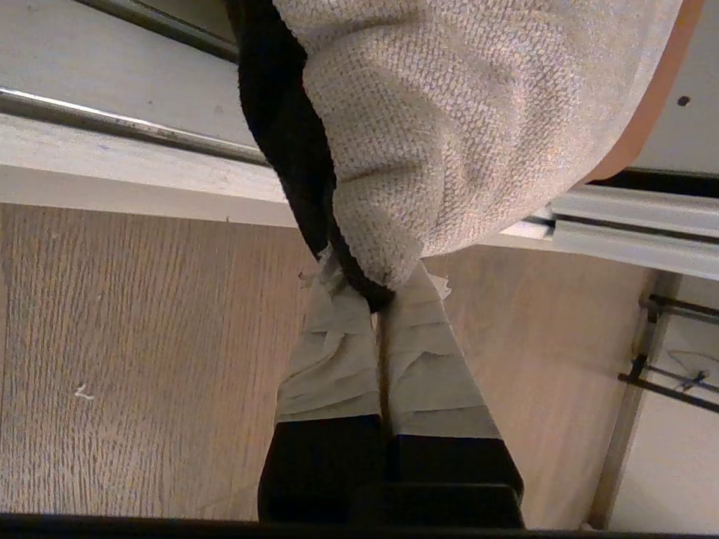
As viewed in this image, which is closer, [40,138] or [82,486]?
[40,138]

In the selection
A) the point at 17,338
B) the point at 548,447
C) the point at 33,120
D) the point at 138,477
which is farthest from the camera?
the point at 548,447

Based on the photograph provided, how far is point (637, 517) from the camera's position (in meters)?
2.318

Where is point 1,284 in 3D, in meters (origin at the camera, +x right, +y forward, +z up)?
(-0.176, 0.224, -0.007)

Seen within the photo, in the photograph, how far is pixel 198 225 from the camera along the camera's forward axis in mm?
312

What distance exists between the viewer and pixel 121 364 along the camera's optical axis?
0.284 m

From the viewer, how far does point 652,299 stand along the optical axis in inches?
85.17

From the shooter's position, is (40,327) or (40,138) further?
(40,327)

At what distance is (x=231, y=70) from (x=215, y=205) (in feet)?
0.212

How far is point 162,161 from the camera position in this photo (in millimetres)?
209

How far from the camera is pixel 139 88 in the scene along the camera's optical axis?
0.631 ft

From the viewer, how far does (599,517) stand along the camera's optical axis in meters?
2.404

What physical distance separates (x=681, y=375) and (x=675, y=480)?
48.5 cm

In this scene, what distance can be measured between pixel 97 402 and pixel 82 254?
9.0 centimetres

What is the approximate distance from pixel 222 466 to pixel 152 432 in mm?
79

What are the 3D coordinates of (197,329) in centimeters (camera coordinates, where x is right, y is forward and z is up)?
(-11.2, 32.6, -4.1)

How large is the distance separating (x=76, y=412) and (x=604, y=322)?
5.307 ft

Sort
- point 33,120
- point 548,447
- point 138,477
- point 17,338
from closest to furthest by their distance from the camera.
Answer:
1. point 33,120
2. point 17,338
3. point 138,477
4. point 548,447

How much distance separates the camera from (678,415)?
217.9 cm

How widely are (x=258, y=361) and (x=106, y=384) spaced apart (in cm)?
12.4

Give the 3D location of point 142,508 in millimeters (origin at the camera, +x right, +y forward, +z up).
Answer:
(-146, 313, -162)

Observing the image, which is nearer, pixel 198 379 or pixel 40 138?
pixel 40 138

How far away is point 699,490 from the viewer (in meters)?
2.163
